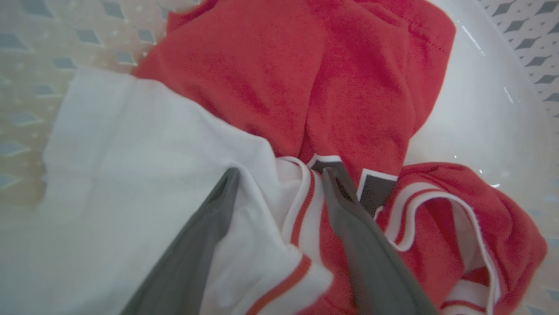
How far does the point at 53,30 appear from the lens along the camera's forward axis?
13.1 centimetres

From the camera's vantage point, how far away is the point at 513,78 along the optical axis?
139 mm
